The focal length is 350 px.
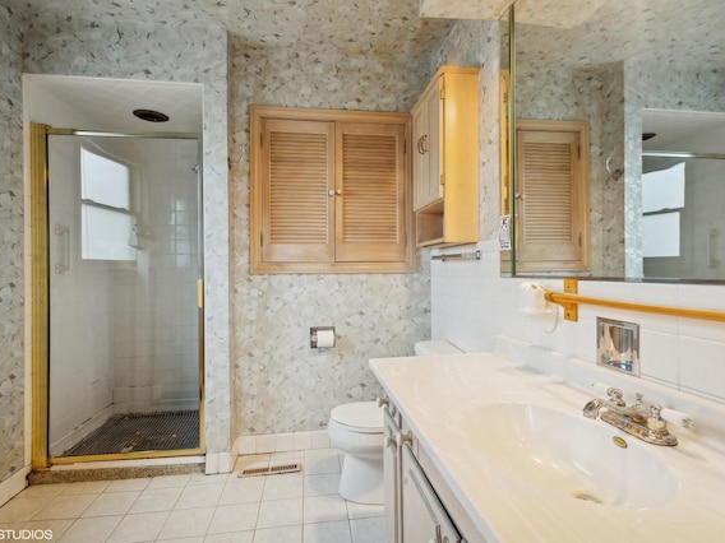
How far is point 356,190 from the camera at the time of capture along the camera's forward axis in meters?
2.34

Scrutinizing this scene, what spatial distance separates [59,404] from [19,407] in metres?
0.26

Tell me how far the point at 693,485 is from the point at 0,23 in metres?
3.11

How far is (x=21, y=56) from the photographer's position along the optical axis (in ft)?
6.28

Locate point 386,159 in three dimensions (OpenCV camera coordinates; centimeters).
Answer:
(16, -76, 238)

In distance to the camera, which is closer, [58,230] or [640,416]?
[640,416]

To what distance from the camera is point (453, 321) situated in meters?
2.03

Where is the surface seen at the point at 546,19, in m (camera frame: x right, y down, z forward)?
(0.67, -0.92, 1.28)

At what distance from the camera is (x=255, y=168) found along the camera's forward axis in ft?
7.23

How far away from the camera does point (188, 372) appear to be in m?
2.50

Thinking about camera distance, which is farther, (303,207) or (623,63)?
(303,207)

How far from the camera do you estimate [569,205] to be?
1.19 m

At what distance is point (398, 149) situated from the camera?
7.82ft

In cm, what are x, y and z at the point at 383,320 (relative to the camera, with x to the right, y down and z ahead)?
(14, 34, 240)

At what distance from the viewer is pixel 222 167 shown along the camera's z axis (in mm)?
2029

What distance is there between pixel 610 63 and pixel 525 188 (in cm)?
47

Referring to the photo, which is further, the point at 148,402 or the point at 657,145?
the point at 148,402

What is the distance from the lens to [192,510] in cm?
171

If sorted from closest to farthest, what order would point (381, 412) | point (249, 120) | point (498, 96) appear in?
point (498, 96) < point (381, 412) < point (249, 120)

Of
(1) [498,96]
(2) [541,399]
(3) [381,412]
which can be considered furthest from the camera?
(3) [381,412]

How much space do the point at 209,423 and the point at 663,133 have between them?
7.72 ft

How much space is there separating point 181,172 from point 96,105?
25.4 inches

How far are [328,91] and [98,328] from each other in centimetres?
231
